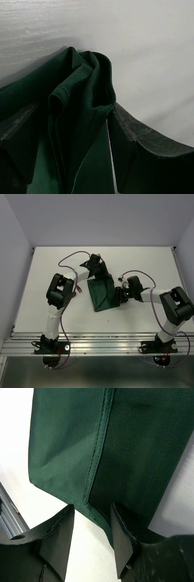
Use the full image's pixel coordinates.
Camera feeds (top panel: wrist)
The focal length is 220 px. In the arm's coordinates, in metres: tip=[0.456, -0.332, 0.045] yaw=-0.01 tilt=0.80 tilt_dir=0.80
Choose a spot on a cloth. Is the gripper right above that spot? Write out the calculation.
Cloth: pixel (84, 89)
Spot straight below the gripper: (74, 105)
Error right in the picture ≈ 0.003 m
Error up in the picture ≈ 0.012 m
Picture right, in the arm's axes = (cos(yaw), sin(yaw)) = (cos(-0.01), sin(-0.01)) = (1.000, -0.010)
Picture up, in the arm's axes = (-sin(yaw), cos(yaw)) = (0.010, 1.000)
Move = error right · picture right + error up · picture up = 0.003 · (1.000, -0.010) + 0.012 · (0.010, 1.000) = (0.003, 0.012) m
New position = tip + move = (0.456, -0.332) + (0.003, 0.012) = (0.459, -0.320) m
Length of the move = √(0.003² + 0.012²) = 0.012 m
Lined up (within 0.02 m)? 0.012 < 0.02, so yes
